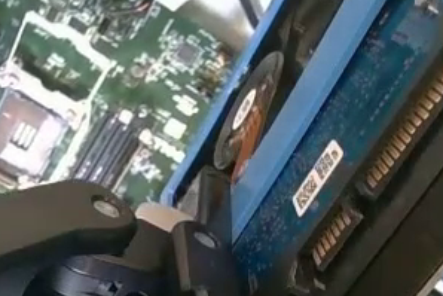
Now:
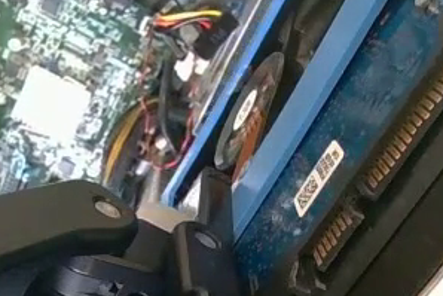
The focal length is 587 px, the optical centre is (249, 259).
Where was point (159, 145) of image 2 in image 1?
hidden
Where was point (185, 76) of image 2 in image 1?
hidden
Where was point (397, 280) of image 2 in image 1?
on the gripper
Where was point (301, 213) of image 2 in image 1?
moved
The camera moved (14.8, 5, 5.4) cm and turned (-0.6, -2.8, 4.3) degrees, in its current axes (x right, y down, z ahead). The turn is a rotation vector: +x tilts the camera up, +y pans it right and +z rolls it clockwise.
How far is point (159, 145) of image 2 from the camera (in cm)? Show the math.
Match in image 1: hidden, so can't triangulate
Depth: about 38.1 cm
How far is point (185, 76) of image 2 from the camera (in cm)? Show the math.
Match in image 1: hidden, so can't triangulate
Depth: about 37.8 cm
